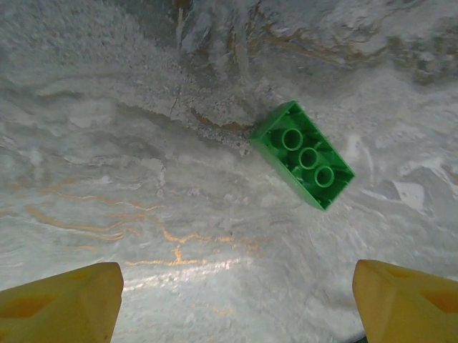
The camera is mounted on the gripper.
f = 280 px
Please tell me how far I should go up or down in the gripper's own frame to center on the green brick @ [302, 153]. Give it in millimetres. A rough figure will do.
6 millimetres up
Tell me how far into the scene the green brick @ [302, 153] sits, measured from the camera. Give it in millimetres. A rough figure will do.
~177 millimetres
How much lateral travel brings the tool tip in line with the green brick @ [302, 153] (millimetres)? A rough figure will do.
42 millimetres right
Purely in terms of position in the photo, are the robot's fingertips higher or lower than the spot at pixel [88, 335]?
higher
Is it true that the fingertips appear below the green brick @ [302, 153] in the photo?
yes
